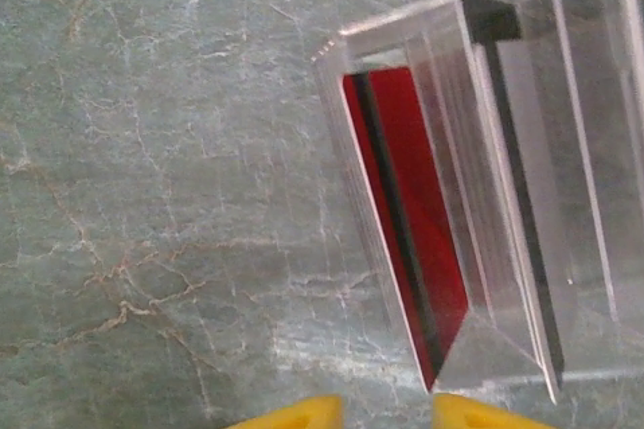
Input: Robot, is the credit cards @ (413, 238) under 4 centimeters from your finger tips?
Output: No.
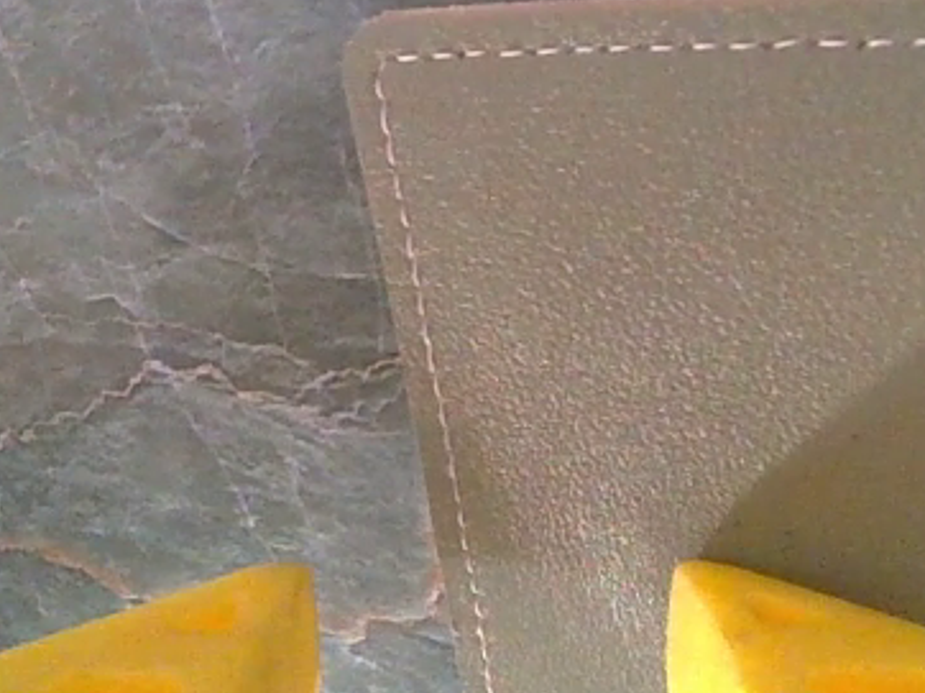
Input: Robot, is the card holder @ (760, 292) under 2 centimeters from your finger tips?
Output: No.
